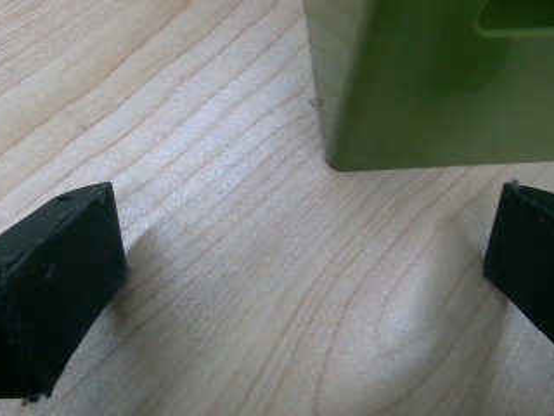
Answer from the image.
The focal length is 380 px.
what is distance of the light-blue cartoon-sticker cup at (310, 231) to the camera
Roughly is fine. I'd need a view that shows the light-blue cartoon-sticker cup, and this one doesn't.
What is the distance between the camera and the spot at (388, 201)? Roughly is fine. I'd estimate 4 inches.
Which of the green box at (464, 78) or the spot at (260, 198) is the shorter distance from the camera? The green box at (464, 78).
